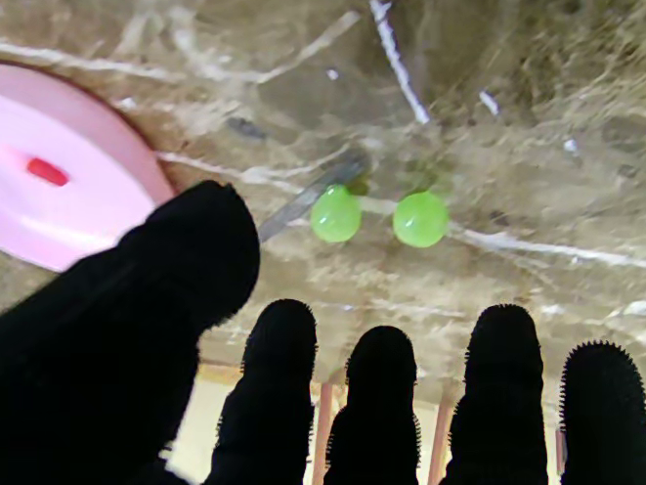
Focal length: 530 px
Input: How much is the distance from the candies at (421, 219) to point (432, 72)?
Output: around 6.2 cm
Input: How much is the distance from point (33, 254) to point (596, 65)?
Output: around 27.6 cm
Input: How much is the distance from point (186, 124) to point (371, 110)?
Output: around 7.1 cm
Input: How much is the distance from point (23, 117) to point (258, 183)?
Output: around 9.4 cm
